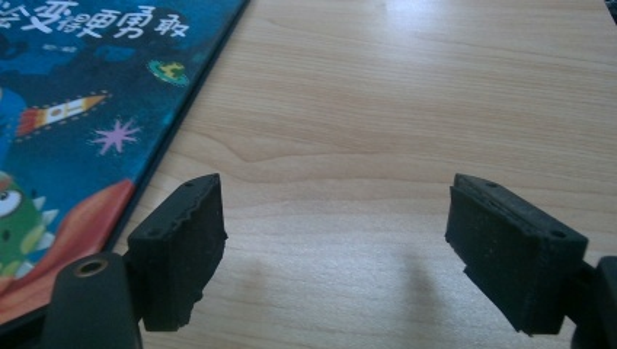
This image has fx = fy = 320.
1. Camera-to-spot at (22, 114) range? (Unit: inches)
About 6.3 inches
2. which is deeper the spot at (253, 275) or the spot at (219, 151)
The spot at (219, 151)
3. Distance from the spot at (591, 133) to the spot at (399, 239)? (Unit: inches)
About 4.4 inches
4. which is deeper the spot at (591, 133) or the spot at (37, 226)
The spot at (591, 133)
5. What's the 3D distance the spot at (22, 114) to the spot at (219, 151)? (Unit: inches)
About 4.1 inches
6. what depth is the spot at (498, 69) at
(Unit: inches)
About 6.9 inches
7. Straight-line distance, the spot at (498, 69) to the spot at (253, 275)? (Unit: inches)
About 6.6 inches
